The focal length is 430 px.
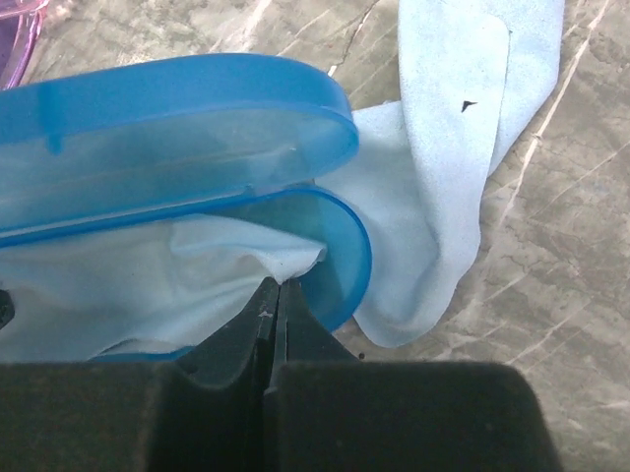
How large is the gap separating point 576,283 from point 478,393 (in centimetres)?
15.1

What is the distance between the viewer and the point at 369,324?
0.512 feet

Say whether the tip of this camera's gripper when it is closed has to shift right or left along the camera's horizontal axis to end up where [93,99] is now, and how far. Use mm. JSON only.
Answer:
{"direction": "left", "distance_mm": 29}

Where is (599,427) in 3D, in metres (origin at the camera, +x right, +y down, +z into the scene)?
(0.107, 0.072, 0.164)

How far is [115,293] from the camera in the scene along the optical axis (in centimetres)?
15.7

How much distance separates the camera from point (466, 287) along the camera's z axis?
16.0 centimetres

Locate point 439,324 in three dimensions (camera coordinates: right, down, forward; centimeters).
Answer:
(4.7, 3.3, 16.2)

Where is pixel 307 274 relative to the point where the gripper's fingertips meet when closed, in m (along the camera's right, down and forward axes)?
(0.010, -0.004, 0.002)

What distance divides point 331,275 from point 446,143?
58mm

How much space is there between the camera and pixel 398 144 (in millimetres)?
143

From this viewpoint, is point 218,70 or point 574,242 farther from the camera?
point 574,242

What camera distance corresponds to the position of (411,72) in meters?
0.137

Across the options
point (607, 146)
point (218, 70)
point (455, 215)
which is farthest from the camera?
point (607, 146)

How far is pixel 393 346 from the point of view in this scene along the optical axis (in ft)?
0.509

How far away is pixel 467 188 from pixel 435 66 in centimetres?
4.1

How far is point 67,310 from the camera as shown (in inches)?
6.16

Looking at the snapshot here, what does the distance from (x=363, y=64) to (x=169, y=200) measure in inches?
3.31

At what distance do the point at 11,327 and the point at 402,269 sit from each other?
0.487 ft

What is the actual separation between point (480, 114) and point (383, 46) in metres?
0.043

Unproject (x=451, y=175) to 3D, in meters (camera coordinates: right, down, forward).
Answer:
(0.042, -0.019, 0.133)

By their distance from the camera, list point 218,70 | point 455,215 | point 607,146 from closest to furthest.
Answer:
point 218,70
point 455,215
point 607,146

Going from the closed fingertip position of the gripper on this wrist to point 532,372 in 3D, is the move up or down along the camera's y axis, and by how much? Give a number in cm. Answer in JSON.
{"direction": "down", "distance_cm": 3.3}

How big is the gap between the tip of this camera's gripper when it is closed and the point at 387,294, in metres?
0.038

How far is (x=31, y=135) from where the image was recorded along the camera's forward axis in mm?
77

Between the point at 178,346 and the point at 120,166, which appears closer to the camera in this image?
the point at 120,166

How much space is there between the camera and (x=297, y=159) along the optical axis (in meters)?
0.136
